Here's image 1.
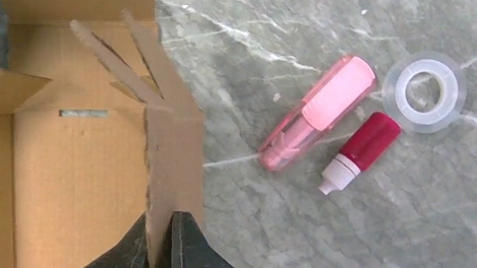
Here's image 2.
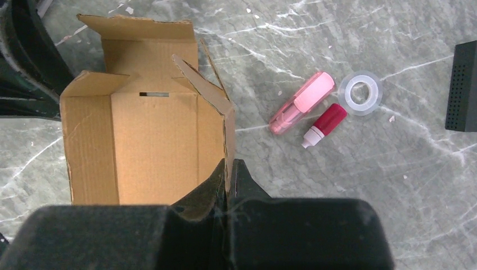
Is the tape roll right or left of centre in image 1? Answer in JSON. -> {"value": "right"}
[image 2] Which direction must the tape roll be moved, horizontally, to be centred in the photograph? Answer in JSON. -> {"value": "left"}
